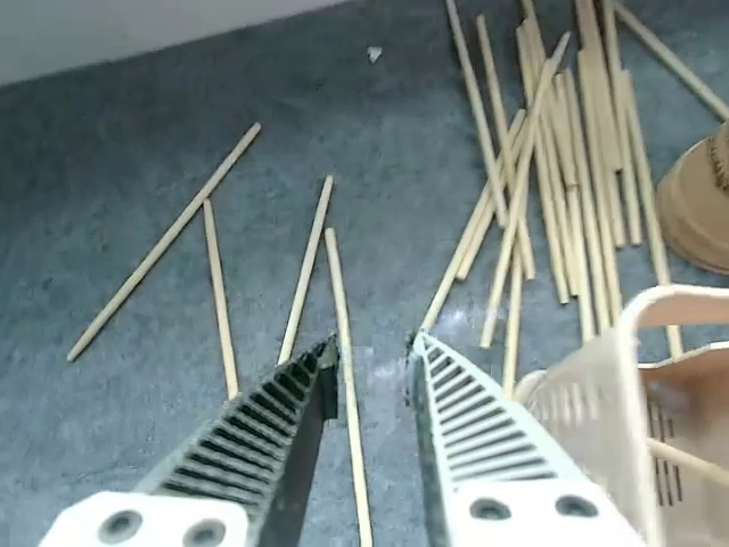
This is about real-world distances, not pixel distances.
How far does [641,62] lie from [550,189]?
0.110m

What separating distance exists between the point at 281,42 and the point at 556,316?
23.6 cm

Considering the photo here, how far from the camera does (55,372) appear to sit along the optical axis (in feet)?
0.904

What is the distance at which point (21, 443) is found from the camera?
0.875 feet

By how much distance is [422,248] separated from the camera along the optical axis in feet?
0.955

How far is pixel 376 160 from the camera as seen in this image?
30.8cm

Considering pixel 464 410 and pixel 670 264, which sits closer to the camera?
pixel 464 410

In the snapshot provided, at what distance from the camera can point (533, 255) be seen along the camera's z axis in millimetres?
288

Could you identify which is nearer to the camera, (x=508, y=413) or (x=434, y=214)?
(x=508, y=413)

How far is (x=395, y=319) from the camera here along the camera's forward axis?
280mm

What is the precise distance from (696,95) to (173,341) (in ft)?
1.127

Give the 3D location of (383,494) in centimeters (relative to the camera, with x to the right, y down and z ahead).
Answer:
(1.4, 11.1, 25.4)

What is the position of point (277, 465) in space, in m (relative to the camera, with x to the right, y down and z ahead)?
(-0.013, 0.034, 0.090)

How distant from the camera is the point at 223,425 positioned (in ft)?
0.317

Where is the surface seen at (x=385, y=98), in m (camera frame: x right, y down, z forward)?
(0.019, -0.104, 0.319)

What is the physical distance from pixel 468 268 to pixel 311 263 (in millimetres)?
87

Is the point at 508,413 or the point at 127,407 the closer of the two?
the point at 508,413

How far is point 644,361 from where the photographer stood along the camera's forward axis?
0.275 m

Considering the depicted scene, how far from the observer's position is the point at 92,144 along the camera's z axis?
312mm

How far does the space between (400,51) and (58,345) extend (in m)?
0.263

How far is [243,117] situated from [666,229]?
0.830ft
